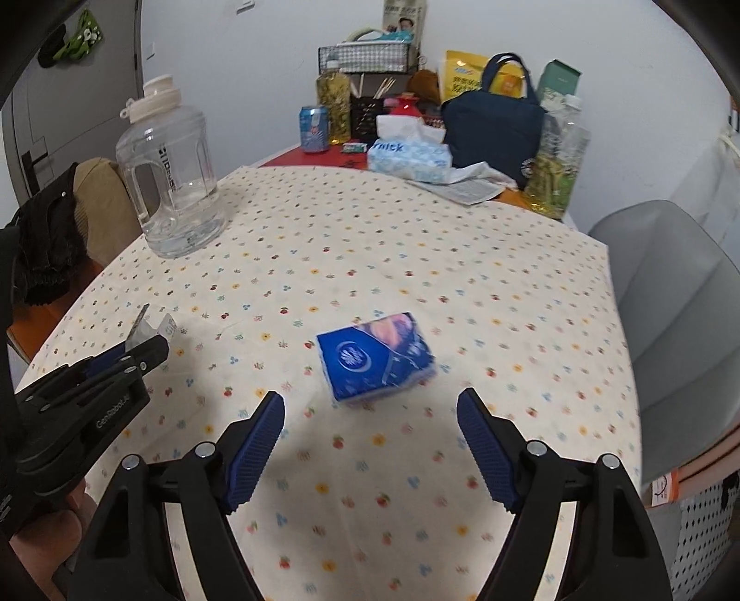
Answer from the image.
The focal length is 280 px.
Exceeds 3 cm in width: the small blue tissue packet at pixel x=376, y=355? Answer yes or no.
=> Yes
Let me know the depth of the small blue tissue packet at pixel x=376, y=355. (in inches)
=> ~7 in
